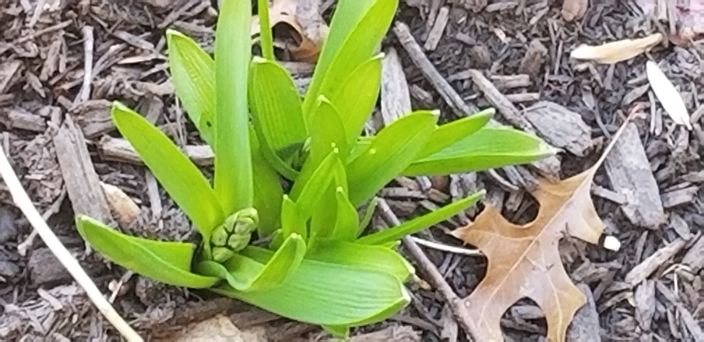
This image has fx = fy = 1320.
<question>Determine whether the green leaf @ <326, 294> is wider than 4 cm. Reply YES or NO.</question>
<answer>NO</answer>
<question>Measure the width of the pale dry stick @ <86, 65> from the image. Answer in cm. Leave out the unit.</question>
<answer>0.4</answer>
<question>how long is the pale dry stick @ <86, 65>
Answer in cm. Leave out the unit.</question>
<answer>3.7</answer>
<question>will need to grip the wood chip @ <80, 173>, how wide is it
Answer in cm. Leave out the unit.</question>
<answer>1.5</answer>
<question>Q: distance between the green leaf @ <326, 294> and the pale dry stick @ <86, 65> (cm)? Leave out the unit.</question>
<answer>17.5</answer>
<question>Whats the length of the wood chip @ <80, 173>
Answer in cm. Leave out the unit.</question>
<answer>5.2</answer>
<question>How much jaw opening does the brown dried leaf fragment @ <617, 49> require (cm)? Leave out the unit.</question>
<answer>1.1</answer>
